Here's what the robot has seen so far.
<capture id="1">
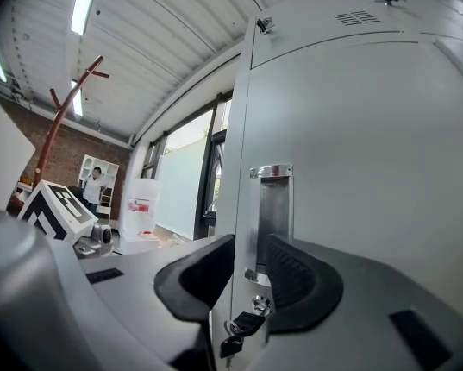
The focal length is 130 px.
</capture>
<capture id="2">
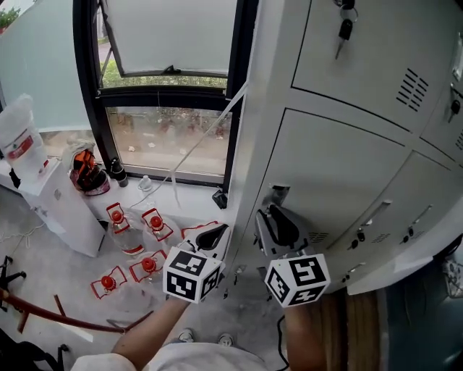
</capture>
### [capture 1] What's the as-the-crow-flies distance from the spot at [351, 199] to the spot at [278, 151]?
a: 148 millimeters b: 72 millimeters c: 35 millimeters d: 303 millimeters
b

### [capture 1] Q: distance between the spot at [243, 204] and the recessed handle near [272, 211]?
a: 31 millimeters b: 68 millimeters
a

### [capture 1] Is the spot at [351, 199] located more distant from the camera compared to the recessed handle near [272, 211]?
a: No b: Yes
a

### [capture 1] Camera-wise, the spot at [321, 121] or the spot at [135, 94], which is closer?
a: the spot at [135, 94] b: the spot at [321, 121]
b

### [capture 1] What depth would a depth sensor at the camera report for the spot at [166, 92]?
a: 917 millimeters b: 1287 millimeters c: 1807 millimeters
c

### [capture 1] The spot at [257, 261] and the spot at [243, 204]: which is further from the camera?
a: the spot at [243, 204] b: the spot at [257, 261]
a

